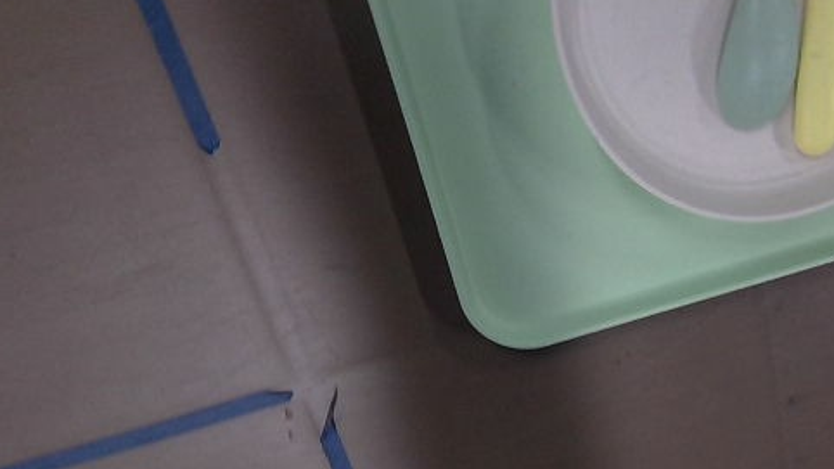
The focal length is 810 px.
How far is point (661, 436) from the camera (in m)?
0.454
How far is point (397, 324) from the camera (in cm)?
40.6
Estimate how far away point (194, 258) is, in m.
0.379
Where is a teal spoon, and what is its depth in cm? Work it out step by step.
Position in the image: (757, 73)
Edge pixels: (730, 18), (799, 29)
Span in the image = sqrt((799 - 730)^2 + (29 - 18)^2) = 70 px
Real span: about 3.4 cm
Distance = focal length * real span / span in the image = 810 * 3.4 / 70 = 39.3 cm
